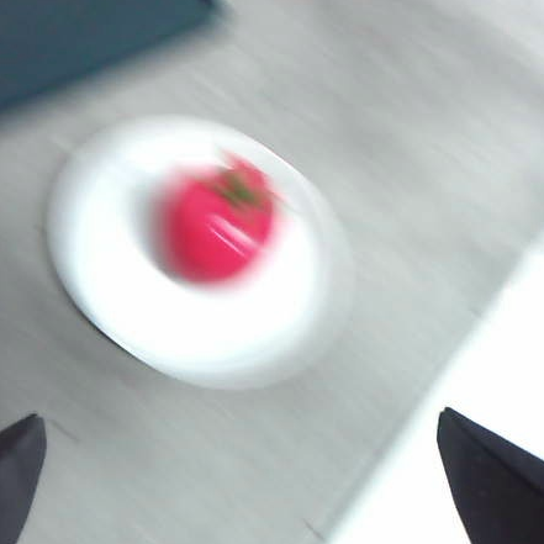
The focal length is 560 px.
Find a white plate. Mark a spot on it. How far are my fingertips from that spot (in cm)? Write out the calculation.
Where the fingertips would meet: pixel (248, 426), depth ≈ 12.3 cm
White plate: pixel (247, 331), depth ≈ 36.6 cm
Ahead = object depth - fingertip depth = 36.6 - 12.3 = 24.3 cm
Right of the fingertips ≈ 0.1 cm
Down from the fingertips ≈ -0.4 cm
Distance = sqrt(ahead^2 + right^2 + down^2) = sqrt(24.3^2 + 0.1^2 + (-0.4)^2) = 24.3 cm
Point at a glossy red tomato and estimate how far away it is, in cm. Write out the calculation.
Location: (216, 216)
Edges: (200, 174), (236, 272)
Apparent size = sqrt((236 - 200)^2 + (272 - 174)^2) = 104 px
Physical size ≈ 6.1 cm
Distance = focal length * physical size / apparent size = 560 * 6.1 / 104 = 32.8 cm
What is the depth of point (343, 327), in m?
0.396
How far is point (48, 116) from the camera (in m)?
0.381
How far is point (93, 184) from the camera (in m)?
0.361
